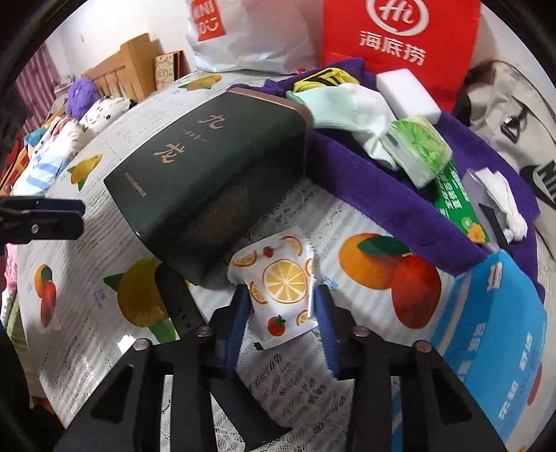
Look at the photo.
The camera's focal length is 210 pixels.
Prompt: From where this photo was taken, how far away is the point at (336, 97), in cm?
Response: Its depth is about 15.0 centimetres.

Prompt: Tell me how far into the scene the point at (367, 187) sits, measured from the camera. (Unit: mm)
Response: Somewhere near 133 millimetres.

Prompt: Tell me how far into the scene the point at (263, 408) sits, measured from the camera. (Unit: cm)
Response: About 9.2 centimetres from the camera.

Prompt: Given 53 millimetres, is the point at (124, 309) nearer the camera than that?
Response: No.

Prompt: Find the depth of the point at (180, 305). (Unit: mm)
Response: 120 millimetres, roughly.

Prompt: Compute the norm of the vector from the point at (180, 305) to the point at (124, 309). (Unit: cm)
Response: Looks like 4.9 centimetres.

